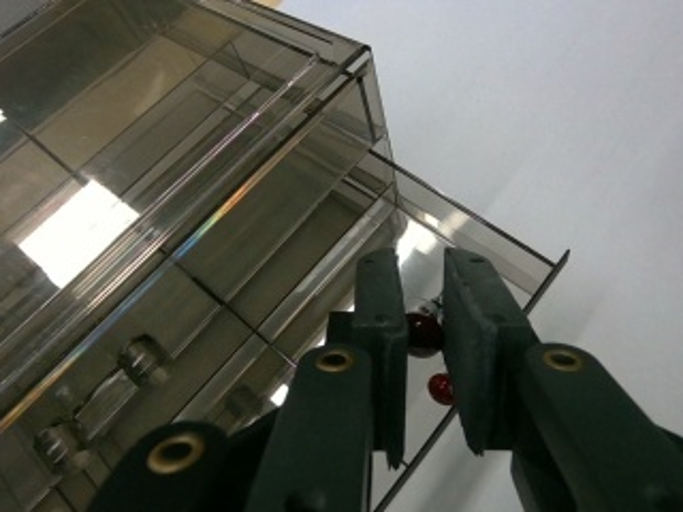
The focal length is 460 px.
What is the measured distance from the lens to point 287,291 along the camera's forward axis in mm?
167

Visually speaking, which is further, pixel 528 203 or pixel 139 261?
pixel 528 203

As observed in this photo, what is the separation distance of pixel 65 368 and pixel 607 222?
0.708 feet

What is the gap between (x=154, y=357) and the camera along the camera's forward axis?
11.9 centimetres

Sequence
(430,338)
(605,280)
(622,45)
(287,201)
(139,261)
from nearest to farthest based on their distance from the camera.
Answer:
(430,338)
(139,261)
(287,201)
(605,280)
(622,45)

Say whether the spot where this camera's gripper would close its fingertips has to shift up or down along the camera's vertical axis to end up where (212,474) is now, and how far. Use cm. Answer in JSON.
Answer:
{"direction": "down", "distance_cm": 1.9}

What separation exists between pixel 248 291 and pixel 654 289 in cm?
16.9

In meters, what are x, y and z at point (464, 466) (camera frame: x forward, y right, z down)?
(0.173, 0.047, 0.080)

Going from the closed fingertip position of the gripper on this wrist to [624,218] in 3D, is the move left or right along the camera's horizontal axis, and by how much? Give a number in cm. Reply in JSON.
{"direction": "right", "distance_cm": 11.3}

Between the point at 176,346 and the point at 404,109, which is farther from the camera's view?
the point at 404,109

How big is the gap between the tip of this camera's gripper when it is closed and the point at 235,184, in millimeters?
56

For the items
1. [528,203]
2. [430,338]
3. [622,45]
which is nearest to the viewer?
[430,338]

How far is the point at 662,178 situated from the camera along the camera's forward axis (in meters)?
0.211

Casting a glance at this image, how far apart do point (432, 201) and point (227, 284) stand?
7.5cm

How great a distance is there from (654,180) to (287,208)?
0.601 ft

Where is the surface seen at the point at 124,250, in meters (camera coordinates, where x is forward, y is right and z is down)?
(0.118, -0.053, -0.001)

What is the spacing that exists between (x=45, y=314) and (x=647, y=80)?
293 millimetres

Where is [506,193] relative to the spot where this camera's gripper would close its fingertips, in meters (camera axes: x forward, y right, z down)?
(0.117, 0.064, -0.038)

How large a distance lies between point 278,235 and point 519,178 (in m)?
0.144

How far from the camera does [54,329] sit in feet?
0.367

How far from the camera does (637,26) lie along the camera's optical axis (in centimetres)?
26.4

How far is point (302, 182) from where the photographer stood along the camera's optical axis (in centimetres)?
14.3

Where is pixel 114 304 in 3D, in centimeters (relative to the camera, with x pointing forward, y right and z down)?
(11.6, -5.4, 1.2)

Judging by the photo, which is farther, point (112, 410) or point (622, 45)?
point (622, 45)

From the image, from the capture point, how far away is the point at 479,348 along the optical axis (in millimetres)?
75

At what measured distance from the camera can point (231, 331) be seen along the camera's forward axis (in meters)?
0.154

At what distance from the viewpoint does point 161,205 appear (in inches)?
4.81
